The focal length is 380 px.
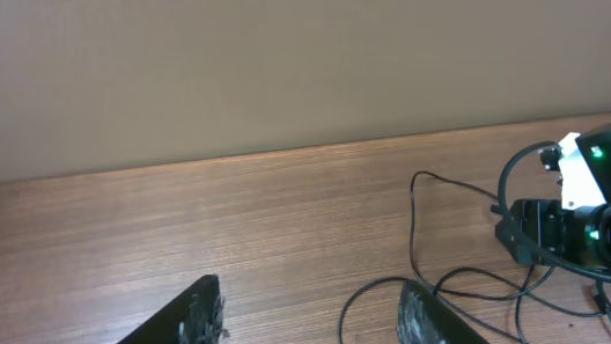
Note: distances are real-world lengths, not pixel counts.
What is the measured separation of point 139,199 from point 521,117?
61.4 cm

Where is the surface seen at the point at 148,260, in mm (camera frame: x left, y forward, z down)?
(210, 508, 118)

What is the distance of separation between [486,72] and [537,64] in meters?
0.071

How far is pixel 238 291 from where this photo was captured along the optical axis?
1.553 feet

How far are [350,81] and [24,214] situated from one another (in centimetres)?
51.9

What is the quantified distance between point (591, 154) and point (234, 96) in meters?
0.405

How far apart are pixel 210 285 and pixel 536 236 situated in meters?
0.373

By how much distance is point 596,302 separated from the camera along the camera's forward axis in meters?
0.427

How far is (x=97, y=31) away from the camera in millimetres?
418

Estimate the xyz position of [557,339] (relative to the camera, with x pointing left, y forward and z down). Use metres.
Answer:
(-0.279, 0.410, 0.186)

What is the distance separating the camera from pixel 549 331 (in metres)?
0.415

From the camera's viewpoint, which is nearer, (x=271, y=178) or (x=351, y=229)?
(x=351, y=229)

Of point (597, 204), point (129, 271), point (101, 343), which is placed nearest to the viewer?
point (597, 204)

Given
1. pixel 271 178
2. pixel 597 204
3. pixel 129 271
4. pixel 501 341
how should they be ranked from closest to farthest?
pixel 597 204
pixel 501 341
pixel 129 271
pixel 271 178

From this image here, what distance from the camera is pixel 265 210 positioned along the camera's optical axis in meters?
0.537

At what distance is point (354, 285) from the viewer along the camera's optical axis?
0.465 metres

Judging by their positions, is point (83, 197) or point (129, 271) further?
point (83, 197)

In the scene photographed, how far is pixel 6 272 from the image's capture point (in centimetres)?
51.5

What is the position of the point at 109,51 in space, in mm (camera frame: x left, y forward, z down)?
(230, 439, -141)

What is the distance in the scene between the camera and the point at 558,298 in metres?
0.434

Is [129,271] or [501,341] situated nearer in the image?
[501,341]

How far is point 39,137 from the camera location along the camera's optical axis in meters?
0.539

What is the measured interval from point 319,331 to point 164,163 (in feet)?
1.168
